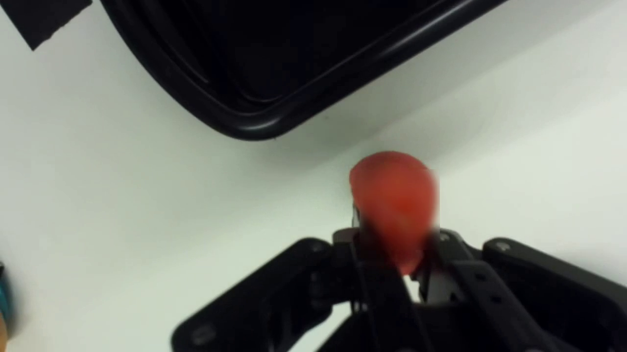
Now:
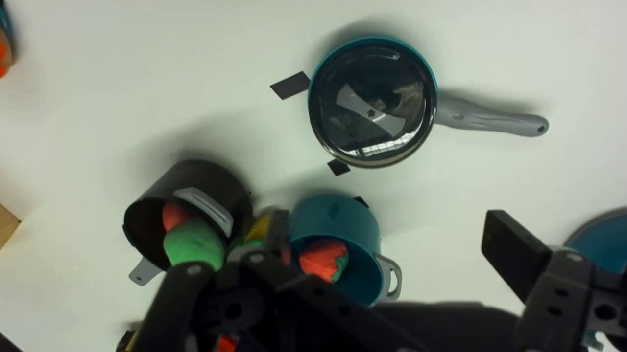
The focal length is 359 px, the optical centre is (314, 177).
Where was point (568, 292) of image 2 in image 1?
on the gripper
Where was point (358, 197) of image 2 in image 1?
out of view
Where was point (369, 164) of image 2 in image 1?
out of view
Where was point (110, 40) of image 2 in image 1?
[145, 304]
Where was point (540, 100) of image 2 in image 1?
out of view
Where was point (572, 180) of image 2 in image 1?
out of view
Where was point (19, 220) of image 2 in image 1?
out of view
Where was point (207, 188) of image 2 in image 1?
out of view
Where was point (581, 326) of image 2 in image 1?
on the gripper
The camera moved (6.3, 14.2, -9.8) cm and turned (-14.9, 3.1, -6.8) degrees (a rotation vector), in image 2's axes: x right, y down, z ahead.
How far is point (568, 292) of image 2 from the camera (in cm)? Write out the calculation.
Match in image 1: it moves with the camera, so can't triangulate
Depth by eye ~ 9.2 cm
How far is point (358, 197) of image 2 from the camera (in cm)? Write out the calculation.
Match in image 1: out of view, so can't triangulate
Depth by eye ~ 40.8 cm
